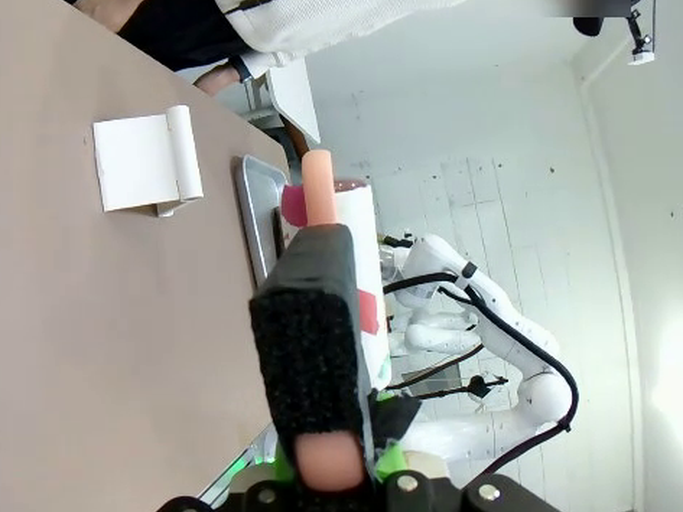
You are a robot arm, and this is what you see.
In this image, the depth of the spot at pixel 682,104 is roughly 2.276 m.
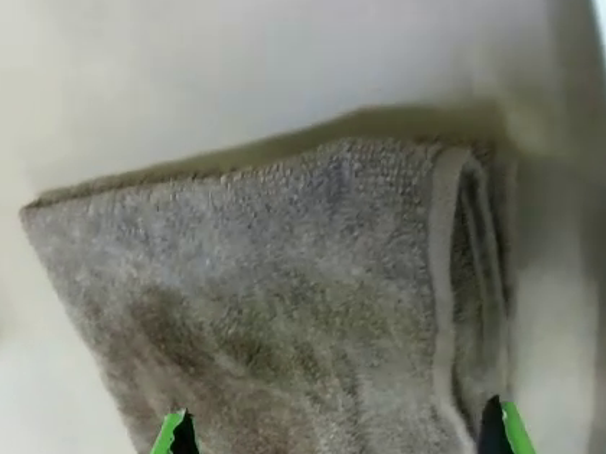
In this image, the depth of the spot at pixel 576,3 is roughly 0.109 m.
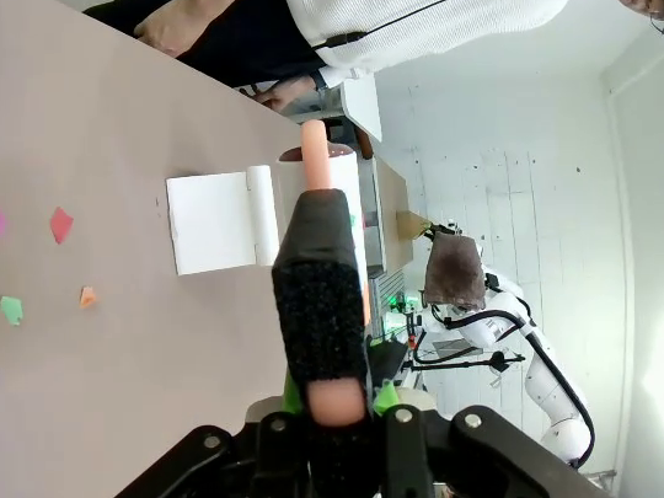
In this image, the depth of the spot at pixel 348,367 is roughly 0.101 m.
